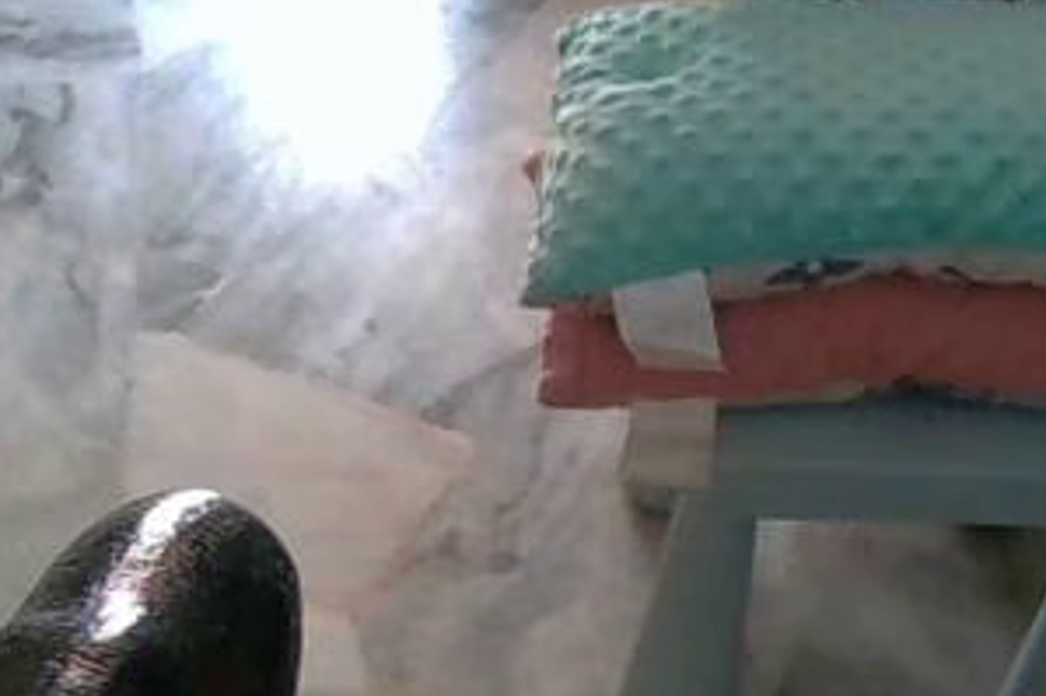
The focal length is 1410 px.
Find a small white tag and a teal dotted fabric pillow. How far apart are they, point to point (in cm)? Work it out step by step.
Small white tag: pixel (666, 323), depth ≈ 73.3 cm
Teal dotted fabric pillow: pixel (949, 159), depth ≈ 71.8 cm
Offset in the image plane ≈ 16.6 cm
Depth offset = 73.3 - 71.8 = 1.5 cm
Straight-line distance = sqrt(offset in the image plane^2 + depth offset^2) = sqrt(16.6^2 + 1.5^2) = 16.7 cm
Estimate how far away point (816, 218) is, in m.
0.72
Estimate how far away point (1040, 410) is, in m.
0.82
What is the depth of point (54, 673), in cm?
7.4
